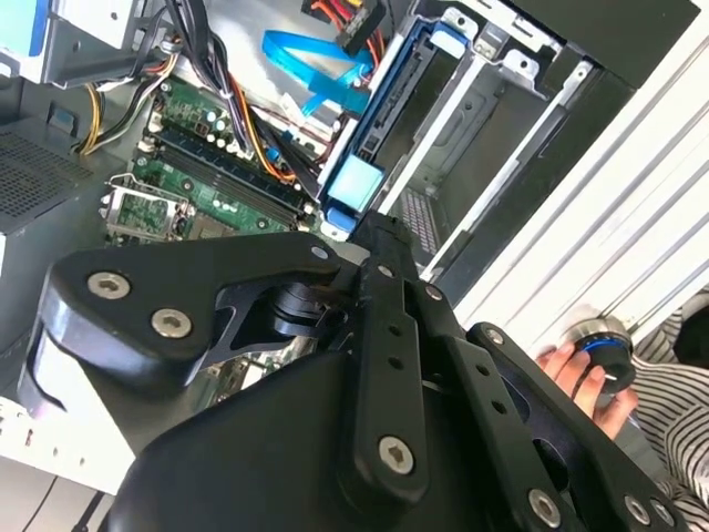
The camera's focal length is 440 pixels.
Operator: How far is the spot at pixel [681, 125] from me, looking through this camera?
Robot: About 14.2 inches.
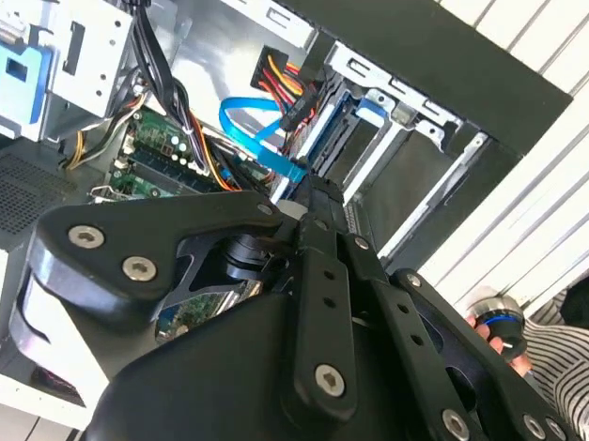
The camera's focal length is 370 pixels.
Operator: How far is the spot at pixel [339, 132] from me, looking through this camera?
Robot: About 8.8 inches.
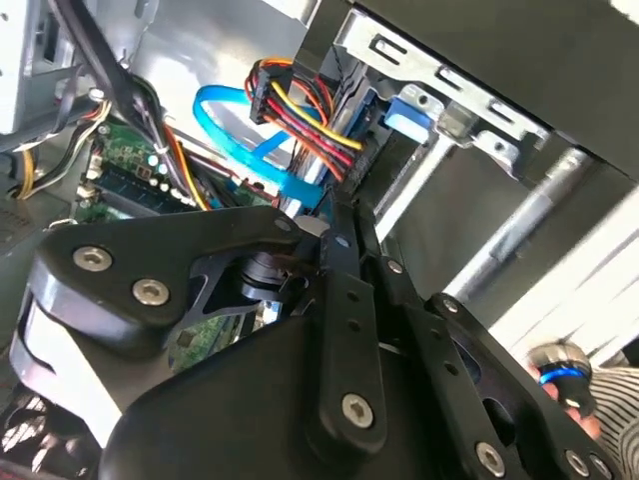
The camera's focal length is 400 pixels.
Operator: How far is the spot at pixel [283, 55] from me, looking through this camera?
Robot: About 11.3 inches.
